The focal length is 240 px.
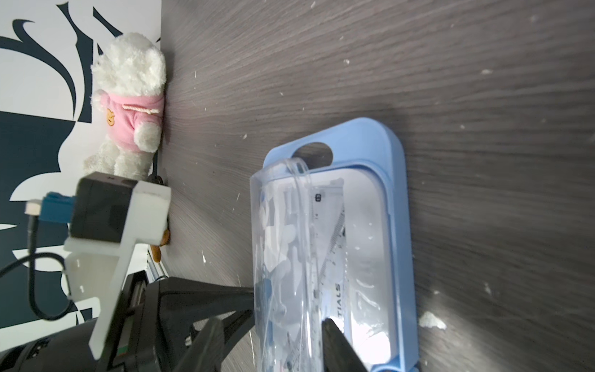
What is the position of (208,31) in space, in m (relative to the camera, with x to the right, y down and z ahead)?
(-0.115, -0.184, 0.305)

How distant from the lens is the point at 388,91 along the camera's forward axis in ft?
0.41

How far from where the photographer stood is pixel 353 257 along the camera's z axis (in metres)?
0.12

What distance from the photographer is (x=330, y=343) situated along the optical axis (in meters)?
0.08

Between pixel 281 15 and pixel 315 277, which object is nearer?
pixel 315 277

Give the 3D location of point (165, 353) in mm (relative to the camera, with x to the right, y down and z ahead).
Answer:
(-82, 96, 141)

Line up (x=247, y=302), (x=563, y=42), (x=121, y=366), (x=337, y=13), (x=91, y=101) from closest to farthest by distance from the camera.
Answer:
(x=563, y=42) < (x=121, y=366) < (x=337, y=13) < (x=247, y=302) < (x=91, y=101)

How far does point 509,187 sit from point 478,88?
37 mm

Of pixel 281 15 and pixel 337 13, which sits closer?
pixel 337 13

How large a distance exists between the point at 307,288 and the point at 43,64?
663 millimetres

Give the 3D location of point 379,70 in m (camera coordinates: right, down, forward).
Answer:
(0.041, -0.055, 0.130)

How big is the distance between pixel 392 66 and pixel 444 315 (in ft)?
0.36

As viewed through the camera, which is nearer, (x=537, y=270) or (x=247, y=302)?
(x=537, y=270)

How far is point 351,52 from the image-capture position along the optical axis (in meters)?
0.14

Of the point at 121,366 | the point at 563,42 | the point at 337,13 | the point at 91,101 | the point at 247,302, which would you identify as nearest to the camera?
the point at 563,42

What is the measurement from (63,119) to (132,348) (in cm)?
58.7

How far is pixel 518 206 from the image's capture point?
0.302 feet

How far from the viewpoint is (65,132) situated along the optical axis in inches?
19.16

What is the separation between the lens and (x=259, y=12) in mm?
214

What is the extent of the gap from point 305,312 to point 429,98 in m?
0.12

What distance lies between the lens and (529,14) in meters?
0.09

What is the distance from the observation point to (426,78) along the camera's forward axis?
114 mm

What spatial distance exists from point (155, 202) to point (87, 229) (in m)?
0.04
